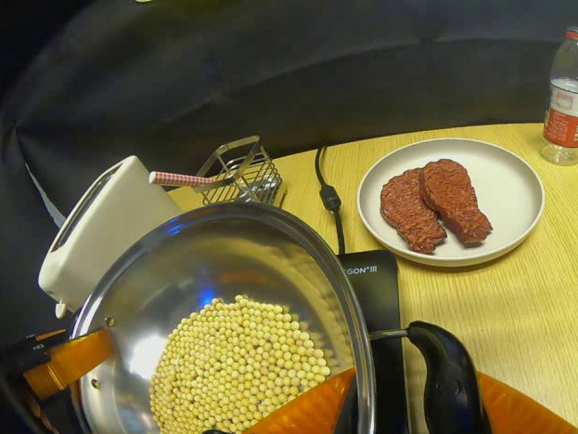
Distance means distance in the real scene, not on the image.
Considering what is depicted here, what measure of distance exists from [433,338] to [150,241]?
0.780 feet

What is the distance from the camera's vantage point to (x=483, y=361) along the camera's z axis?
0.17 meters

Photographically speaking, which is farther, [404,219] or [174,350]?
[404,219]

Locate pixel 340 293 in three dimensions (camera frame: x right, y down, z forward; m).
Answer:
(0.022, 0.038, 0.128)

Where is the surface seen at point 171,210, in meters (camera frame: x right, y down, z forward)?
(-0.178, -0.016, 0.418)

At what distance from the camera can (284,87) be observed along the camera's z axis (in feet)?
1.46

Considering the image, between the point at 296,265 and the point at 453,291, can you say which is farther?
the point at 453,291

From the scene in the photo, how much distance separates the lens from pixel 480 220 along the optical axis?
0.26 metres

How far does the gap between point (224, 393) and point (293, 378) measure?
61mm

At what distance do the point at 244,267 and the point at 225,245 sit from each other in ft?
0.08

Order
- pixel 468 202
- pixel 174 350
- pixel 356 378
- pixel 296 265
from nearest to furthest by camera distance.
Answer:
pixel 356 378 → pixel 296 265 → pixel 174 350 → pixel 468 202

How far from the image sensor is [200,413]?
17.8 cm

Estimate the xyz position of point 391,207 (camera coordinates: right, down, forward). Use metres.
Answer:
(0.115, -0.013, 0.324)

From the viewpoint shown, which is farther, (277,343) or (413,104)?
(413,104)

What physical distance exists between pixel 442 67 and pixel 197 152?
1.474ft

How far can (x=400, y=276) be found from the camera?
27.6 centimetres

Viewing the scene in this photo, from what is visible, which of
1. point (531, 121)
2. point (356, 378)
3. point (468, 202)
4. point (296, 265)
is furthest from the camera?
point (531, 121)

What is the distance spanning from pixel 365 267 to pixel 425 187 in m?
0.14

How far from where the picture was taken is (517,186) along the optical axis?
276 mm

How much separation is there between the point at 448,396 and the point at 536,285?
20.6 cm

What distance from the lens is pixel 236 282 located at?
241 mm

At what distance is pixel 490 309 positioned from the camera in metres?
0.20

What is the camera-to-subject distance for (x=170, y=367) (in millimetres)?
222
